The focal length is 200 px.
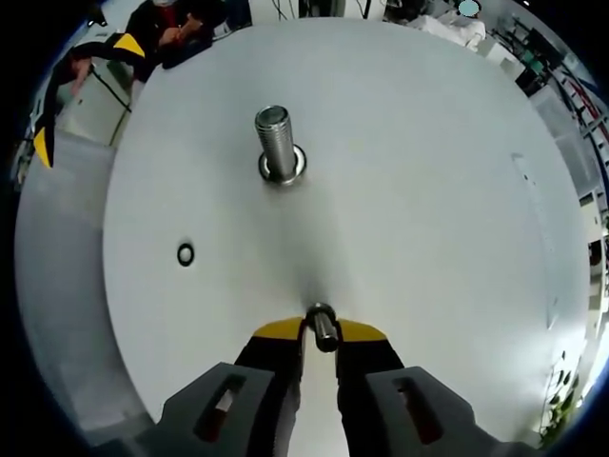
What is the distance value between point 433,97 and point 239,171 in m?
0.254

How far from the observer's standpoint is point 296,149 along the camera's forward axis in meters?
0.142

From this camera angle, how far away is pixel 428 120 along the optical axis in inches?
6.76

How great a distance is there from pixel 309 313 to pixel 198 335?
9.1cm

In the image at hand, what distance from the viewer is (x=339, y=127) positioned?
16.5cm

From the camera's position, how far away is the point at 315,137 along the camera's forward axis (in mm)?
162

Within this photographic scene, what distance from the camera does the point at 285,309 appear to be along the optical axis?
132mm

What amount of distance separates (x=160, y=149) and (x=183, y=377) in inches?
9.13

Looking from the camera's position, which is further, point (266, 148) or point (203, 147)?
point (203, 147)

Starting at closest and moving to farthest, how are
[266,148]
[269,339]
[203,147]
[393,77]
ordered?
[269,339] → [266,148] → [203,147] → [393,77]

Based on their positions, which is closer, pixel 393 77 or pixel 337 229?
pixel 337 229

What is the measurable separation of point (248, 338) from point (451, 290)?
0.537 ft

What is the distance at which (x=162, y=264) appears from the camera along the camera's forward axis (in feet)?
0.450

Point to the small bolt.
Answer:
(322, 325)

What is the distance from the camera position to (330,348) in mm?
86

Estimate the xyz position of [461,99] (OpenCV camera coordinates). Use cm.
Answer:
(22.5, -20.2, 18.9)

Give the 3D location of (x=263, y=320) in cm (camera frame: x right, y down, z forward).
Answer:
(-3.4, 6.1, 13.0)

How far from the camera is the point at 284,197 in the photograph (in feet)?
0.489
